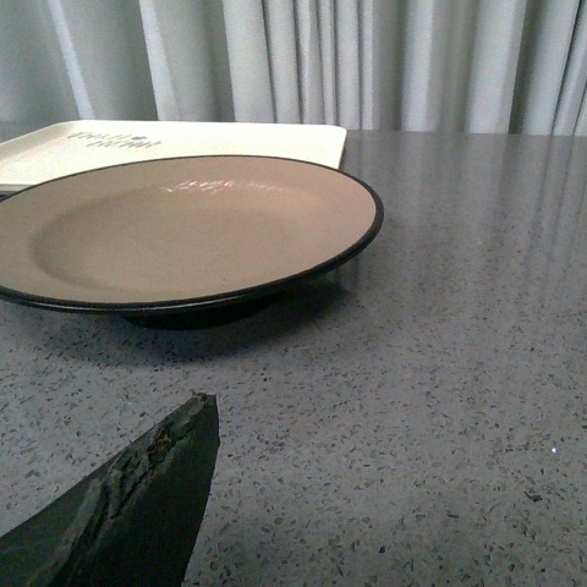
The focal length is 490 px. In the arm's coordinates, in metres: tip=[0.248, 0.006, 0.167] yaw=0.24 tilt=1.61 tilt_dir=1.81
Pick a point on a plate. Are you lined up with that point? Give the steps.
Plate: at (160, 234)
Spot straight below the gripper: below the image
Error right in the image ≈ -0.139 m
Error up in the image ≈ 0.211 m
Image right, in the arm's axes = (cos(yaw), sin(yaw)) = (cos(0.24), sin(0.24)) = (0.971, 0.238)
Image up, in the arm's axes = (-sin(yaw), cos(yaw)) = (-0.238, 0.971)
Move = error right * image right + error up * image up = -0.139 * (0.971, 0.238) + 0.211 * (-0.238, 0.971) = (-0.185, 0.172) m
New position = tip + move = (0.248, 0.006) + (-0.185, 0.172) = (0.063, 0.178) m
Length of the move = sqrt((-0.185)^2 + 0.172^2) = 0.253 m
Lined up (within 0.02 m)? 0.253 >= 0.02, so no
